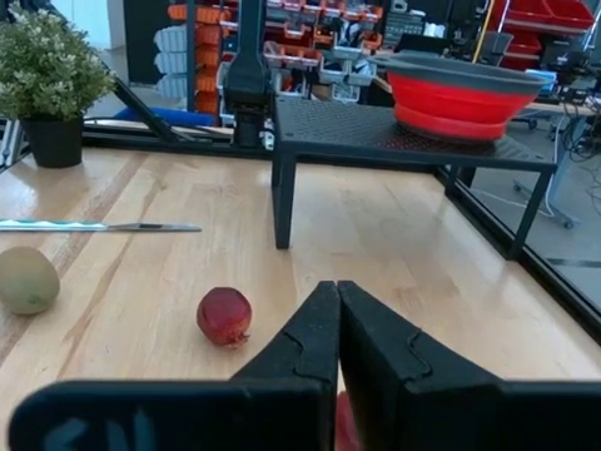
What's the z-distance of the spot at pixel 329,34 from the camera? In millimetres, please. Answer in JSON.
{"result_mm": 2175}

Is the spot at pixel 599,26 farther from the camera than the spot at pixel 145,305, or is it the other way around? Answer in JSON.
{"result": "spot at pixel 599,26"}

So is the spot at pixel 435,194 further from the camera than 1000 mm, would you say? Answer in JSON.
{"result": false}

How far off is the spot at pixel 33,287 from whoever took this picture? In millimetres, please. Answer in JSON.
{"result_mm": 332}

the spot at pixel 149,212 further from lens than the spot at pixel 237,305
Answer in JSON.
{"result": true}

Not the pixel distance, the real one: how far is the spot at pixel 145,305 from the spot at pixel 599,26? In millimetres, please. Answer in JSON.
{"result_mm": 5883}

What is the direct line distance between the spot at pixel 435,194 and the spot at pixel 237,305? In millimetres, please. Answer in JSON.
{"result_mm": 486}

